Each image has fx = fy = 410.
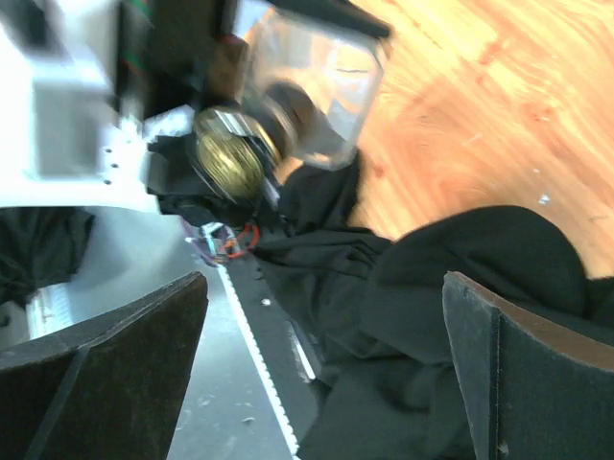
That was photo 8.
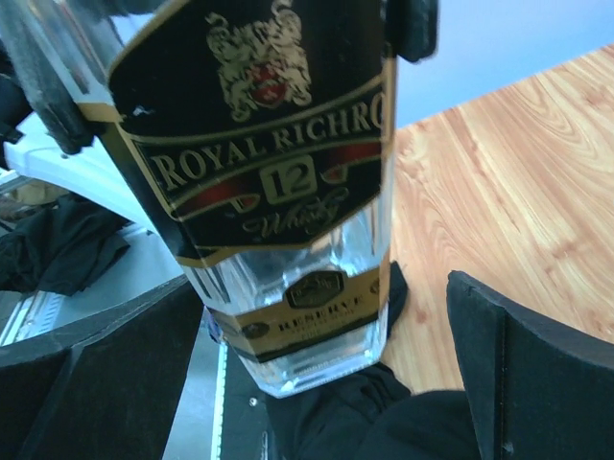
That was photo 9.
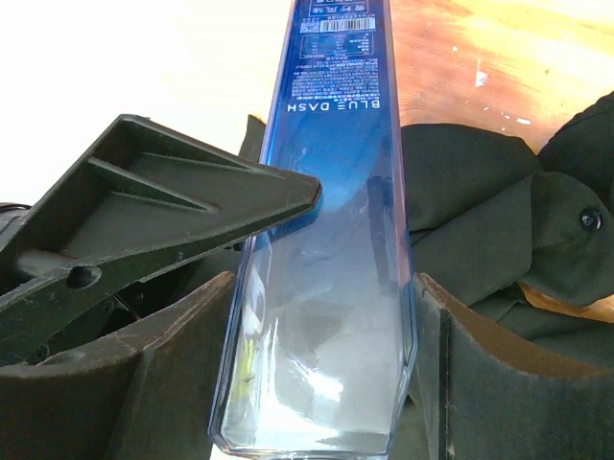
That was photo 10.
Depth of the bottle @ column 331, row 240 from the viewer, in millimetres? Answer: 142 mm
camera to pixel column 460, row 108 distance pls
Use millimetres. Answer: 274 mm
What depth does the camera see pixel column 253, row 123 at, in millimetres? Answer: 450 mm
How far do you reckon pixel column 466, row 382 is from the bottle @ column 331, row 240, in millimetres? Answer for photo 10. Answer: 73 mm
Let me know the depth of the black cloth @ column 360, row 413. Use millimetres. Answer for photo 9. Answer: 373 mm
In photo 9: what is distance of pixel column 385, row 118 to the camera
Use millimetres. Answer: 90 mm
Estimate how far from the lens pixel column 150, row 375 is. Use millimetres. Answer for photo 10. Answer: 79 mm
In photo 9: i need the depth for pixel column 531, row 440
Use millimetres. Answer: 80 mm
